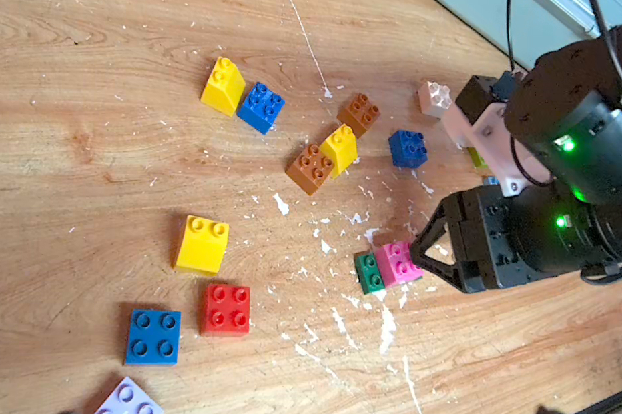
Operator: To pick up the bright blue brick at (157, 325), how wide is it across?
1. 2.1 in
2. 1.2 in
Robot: 2
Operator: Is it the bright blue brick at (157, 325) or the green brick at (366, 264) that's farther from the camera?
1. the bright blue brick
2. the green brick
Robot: 2
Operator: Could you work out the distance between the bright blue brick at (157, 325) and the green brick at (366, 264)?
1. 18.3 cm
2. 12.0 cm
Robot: 1
